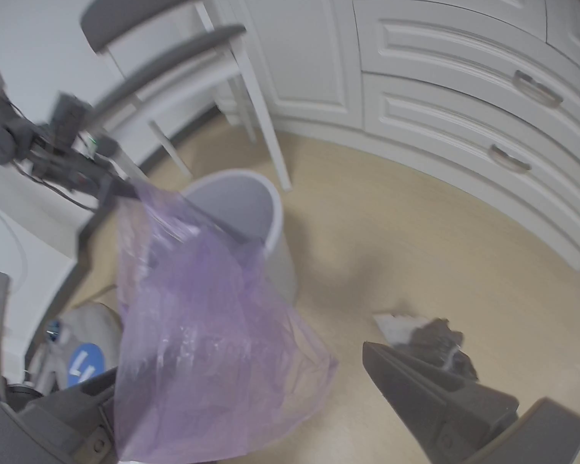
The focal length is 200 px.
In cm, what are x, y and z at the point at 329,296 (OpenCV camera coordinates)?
(8.5, 13.3, 40.3)

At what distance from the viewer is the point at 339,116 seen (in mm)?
587

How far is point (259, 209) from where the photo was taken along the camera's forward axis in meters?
0.339

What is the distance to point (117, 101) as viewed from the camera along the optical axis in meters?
0.244

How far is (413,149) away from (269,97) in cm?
54.2

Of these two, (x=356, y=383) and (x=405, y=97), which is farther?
(x=405, y=97)

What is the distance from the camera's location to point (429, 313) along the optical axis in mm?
335

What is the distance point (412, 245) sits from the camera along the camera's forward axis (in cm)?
42.6

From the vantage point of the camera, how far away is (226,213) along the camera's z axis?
37.2 centimetres

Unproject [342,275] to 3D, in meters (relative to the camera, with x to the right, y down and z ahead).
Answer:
(0.117, 0.093, 0.423)

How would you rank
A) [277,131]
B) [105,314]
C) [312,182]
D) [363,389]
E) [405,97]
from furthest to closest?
1. [277,131]
2. [312,182]
3. [405,97]
4. [363,389]
5. [105,314]

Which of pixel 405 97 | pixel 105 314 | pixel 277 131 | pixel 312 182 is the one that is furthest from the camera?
pixel 277 131

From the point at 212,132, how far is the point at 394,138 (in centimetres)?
94.2

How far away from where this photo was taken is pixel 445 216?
0.446 meters

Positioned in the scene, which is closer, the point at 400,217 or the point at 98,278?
the point at 400,217

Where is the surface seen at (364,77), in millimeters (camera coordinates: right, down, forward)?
(200, -399, 432)

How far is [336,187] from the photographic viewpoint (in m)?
0.575

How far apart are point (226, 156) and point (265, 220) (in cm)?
61.1

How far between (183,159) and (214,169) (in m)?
0.315

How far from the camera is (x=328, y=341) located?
349 millimetres

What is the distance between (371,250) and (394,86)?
1.335 ft

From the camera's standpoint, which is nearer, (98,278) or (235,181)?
(235,181)

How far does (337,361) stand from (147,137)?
130.3cm
